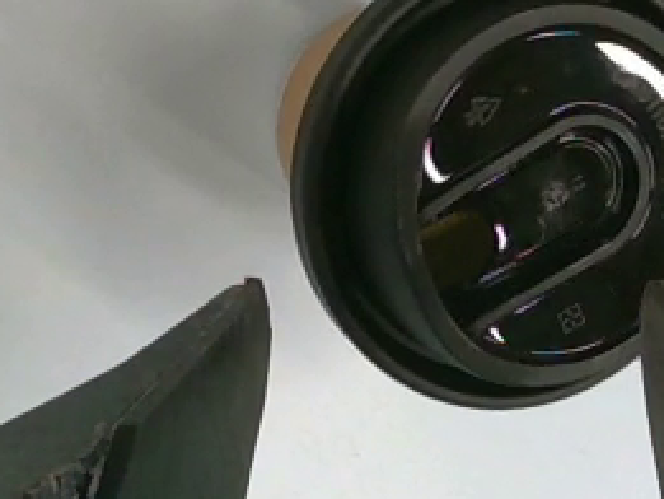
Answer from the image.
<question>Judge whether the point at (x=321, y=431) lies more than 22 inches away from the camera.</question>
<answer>Nope</answer>
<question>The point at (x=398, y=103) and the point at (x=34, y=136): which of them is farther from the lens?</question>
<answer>point at (x=34, y=136)</answer>
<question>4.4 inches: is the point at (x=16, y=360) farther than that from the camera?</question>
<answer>Yep</answer>
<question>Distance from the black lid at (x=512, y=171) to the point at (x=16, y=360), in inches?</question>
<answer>5.7</answer>
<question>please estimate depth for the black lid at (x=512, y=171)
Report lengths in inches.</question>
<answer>6.5</answer>
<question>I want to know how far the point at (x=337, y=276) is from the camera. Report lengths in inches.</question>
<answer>6.8</answer>
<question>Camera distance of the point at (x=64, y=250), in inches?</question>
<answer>9.9</answer>
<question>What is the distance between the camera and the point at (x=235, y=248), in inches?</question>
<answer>10.4</answer>
